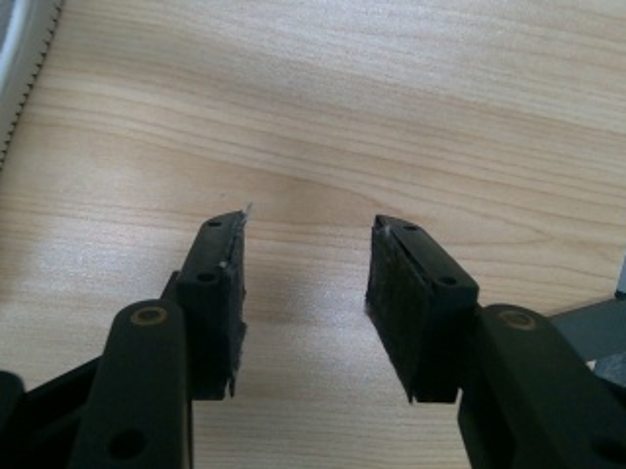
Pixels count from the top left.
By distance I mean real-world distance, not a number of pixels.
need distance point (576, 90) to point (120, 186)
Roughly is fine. It's about 0.15 metres.
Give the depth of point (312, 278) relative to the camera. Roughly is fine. Maybe 0.14 metres.
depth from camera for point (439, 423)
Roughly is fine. Approximately 0.16 metres.
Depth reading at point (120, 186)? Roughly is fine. 0.12 metres, roughly.
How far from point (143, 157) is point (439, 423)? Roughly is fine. Close to 0.14 metres.
